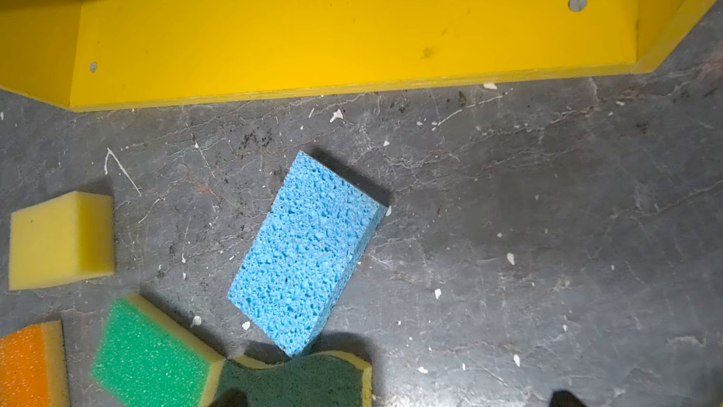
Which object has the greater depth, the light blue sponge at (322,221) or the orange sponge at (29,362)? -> the orange sponge
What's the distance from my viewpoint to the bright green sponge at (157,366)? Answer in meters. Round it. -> 0.25 m
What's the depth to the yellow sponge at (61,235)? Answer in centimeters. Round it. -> 29 cm
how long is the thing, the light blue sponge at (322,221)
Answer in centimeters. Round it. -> 12 cm
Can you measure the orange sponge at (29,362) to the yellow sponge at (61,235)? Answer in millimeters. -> 127 mm
